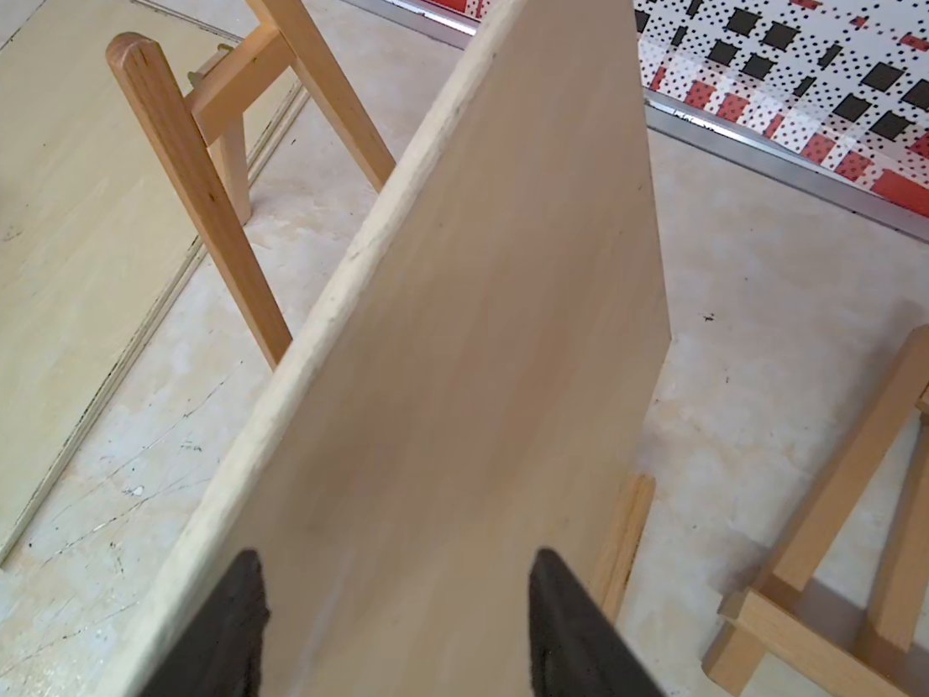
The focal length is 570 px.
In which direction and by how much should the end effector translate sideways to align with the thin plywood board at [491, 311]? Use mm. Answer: Right: 29 millimeters.
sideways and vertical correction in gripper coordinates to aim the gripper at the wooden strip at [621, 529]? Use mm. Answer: Right: 139 millimeters / down: 194 millimeters.
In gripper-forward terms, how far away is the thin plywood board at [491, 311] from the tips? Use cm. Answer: Approximately 7.9 centimeters.
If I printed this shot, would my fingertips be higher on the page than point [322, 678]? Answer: Yes.
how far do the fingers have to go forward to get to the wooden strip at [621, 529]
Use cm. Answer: Approximately 17.6 centimeters.
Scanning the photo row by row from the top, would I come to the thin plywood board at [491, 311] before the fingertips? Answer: Yes.
